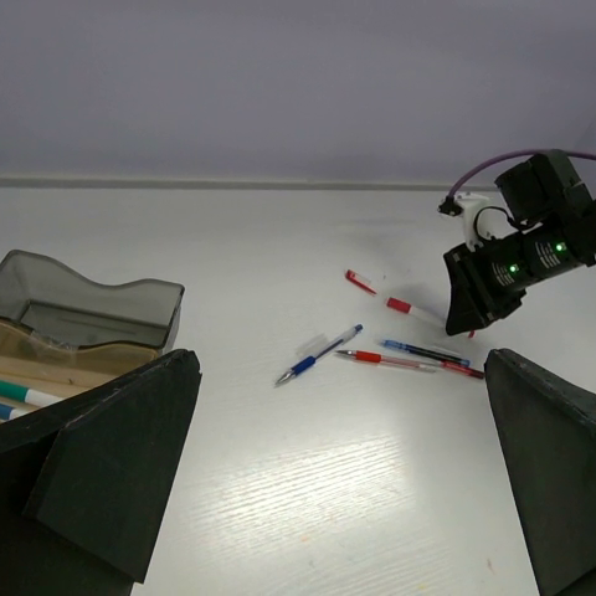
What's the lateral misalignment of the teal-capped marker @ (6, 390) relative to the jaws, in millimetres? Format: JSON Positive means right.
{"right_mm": -297}
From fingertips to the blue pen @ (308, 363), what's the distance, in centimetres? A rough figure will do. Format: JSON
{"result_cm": 39}
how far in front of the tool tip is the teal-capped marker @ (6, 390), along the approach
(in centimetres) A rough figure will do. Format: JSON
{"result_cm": 12}
